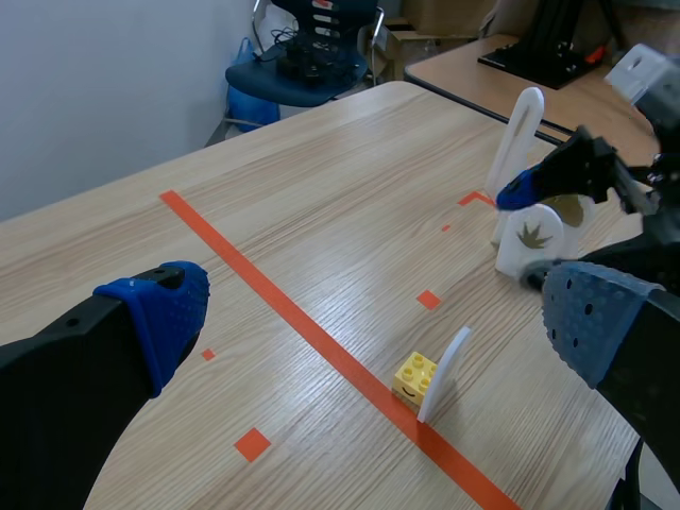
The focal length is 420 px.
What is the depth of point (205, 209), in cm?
50.3
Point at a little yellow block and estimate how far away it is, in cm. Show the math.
Pixel: (414, 376)
Opposite edges: (404, 396), (426, 358)
Span in the image = sqrt((426 - 404)^2 + (396 - 358)^2) = 44 px
Real span ≈ 3.6 cm
Distance from the camera = focal length * real span / span in the image = 420 * 3.6 / 44 = 34.4 cm
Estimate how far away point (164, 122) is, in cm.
147.6
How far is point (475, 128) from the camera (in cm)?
69.7
